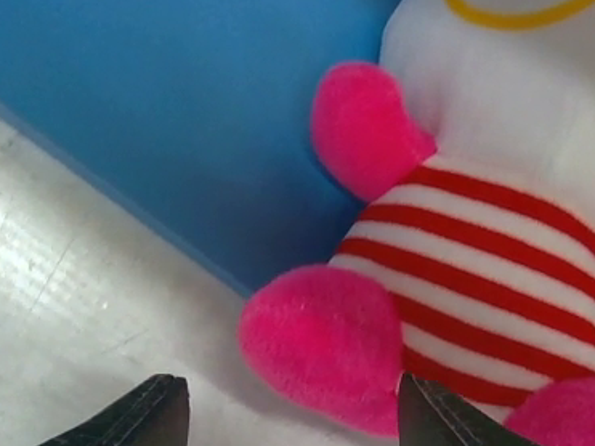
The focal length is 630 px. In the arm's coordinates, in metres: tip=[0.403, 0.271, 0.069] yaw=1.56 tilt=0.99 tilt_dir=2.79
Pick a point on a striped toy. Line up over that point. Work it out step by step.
Striped toy: at (538, 159)
Spot straight below the gripper: (253, 375)
Error right in the picture ≈ 0.076 m
Error up in the picture ≈ 0.060 m
Picture right, in the arm's axes = (cos(yaw), sin(yaw)) = (cos(1.56), sin(1.56)) = (0.011, 1.000)
Picture up, in the arm's axes = (-sin(yaw), cos(yaw)) = (-1.000, 0.011)
Move = error right × picture right + error up × picture up = 0.076 × (0.011, 1.000) + 0.060 × (-1.000, 0.011) = (-0.059, 0.077) m
New position = tip + move = (0.403, 0.271) + (-0.059, 0.077) = (0.344, 0.348) m
Length of the move = √((-0.059)² + 0.077²) = 0.097 m
Lined up before the move (within 0.02 m)? 0.097 ≥ 0.02, so no
